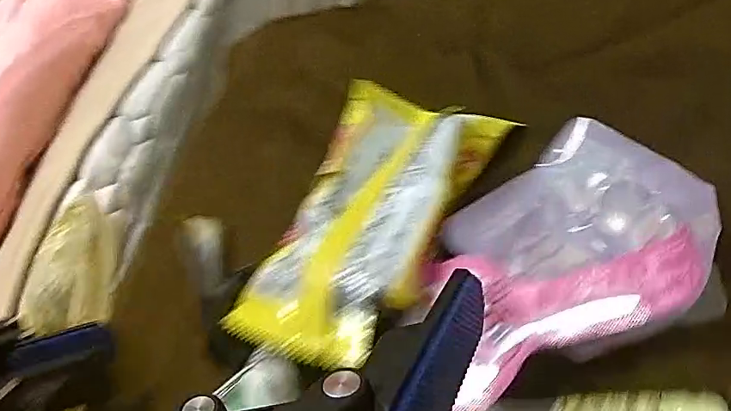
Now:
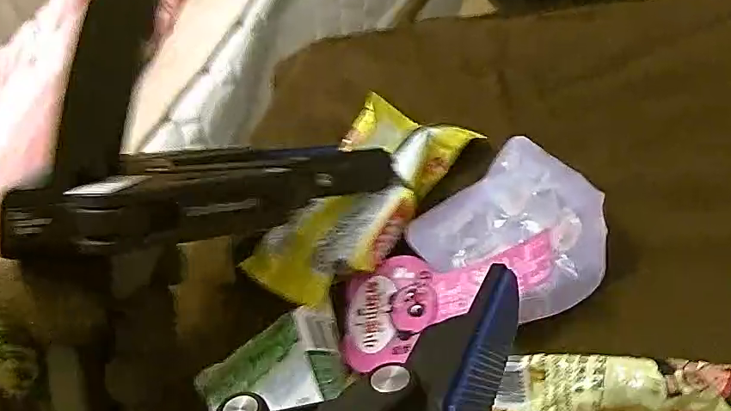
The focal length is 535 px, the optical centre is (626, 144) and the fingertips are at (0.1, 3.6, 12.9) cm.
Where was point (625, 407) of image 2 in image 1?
out of view
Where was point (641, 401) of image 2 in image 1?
out of view
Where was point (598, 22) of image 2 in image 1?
out of view
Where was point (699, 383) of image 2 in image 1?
out of view
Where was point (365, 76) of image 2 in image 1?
[330, 57]
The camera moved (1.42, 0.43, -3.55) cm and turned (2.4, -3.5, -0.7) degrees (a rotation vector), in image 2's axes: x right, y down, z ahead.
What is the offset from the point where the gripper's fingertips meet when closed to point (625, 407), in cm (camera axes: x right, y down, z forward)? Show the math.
Same point in image 1: out of view, so can't triangulate
Depth ≈ 14.1 cm
Right of the camera ≈ 0.0 cm
Down from the camera ≈ 7.6 cm
From the fingertips = (right, down, depth) - fingertips = (0.0, 7.6, 14.1) - (0.1, 3.6, 12.9) = (-0.1, 4.0, 1.2) cm
Would the fingertips close on that exact spot? no
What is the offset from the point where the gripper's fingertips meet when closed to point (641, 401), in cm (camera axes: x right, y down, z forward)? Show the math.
Same point in image 1: out of view, so can't triangulate
Depth ≈ 14.1 cm
Right of the camera ≈ 0.4 cm
Down from the camera ≈ 7.4 cm
From the fingertips = (right, down, depth) - fingertips = (0.4, 7.4, 14.1) - (0.1, 3.6, 12.9) = (0.3, 3.8, 1.2) cm
Would the fingertips close on that exact spot? no
